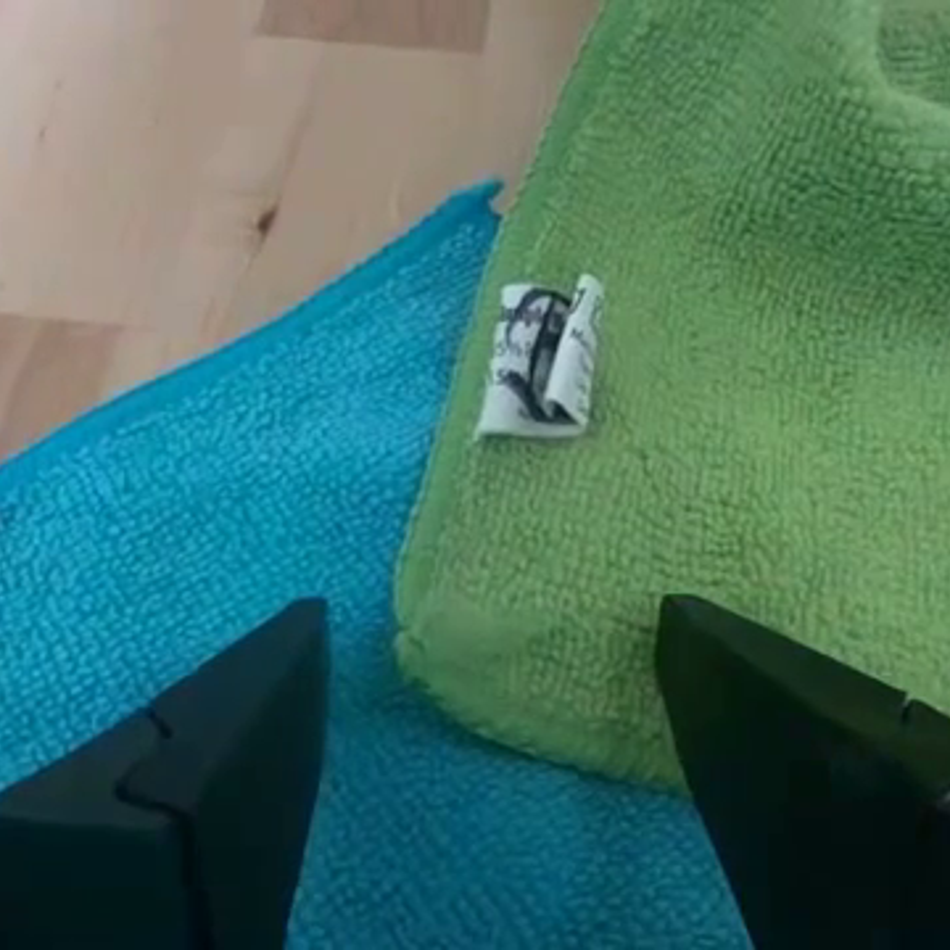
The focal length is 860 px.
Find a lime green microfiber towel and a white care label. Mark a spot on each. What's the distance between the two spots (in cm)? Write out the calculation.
Lime green microfiber towel: pixel (898, 201), depth: about 13.2 cm
White care label: pixel (534, 407), depth: about 12.0 cm
Offset across the image: about 6.8 cm
Depth offset = 13.2 - 12.0 = 1.2 cm
Total distance = sqrt(offset across the image^2 + depth offset^2) = sqrt(6.8^2 + 1.2^2) = 6.9 cm
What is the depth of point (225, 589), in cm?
11.7
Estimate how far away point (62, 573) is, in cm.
11.9
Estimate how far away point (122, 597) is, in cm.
11.7
